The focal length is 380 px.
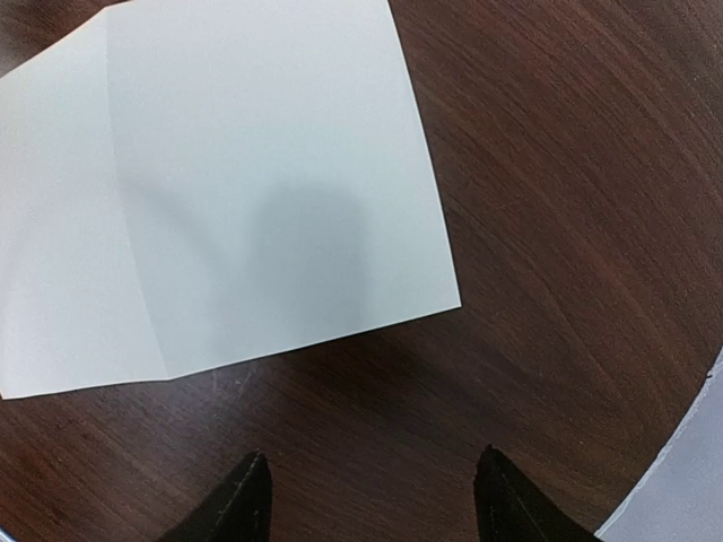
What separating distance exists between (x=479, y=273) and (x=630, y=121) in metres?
0.101

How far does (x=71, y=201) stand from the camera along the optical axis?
112 millimetres

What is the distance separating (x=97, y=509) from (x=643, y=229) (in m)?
0.281

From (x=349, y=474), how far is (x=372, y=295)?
0.072m

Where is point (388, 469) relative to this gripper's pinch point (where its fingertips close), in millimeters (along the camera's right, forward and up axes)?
(7, 43, -24)

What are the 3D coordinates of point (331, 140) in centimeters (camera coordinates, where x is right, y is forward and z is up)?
(-1.2, 12.1, 4.2)

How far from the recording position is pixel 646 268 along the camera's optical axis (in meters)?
0.139

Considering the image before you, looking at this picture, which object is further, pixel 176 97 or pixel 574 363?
pixel 574 363

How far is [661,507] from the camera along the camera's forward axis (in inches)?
5.97

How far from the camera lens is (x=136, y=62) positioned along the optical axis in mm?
109

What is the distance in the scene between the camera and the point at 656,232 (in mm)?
138

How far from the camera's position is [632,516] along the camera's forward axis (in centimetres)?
15.5

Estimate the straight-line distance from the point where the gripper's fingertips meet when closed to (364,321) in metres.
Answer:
0.052

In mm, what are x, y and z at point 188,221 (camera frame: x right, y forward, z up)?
(-60, 118, 16)

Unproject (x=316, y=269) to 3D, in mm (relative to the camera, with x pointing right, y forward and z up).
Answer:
(-16, 125, 0)

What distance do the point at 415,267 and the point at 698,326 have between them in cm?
16.4

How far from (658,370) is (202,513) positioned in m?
0.196

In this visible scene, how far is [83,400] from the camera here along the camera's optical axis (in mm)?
120

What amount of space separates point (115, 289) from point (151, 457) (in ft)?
0.228

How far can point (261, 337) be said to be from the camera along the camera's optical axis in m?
0.125

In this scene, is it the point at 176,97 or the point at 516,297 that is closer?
the point at 176,97

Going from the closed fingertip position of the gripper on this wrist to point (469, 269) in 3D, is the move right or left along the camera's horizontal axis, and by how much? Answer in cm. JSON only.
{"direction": "right", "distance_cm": 3.4}

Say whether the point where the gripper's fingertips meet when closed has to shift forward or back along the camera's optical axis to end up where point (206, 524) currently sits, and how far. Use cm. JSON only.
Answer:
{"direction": "back", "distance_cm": 3.4}

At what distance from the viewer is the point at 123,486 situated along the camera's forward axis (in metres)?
0.125
